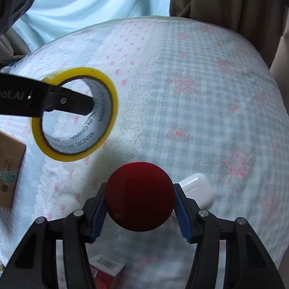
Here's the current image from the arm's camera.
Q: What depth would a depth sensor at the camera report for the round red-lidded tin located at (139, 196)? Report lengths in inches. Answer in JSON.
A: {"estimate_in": 3.1}
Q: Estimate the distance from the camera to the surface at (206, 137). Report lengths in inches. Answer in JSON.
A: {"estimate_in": 6.8}
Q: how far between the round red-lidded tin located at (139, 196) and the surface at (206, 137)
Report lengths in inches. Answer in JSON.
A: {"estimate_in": 5.3}
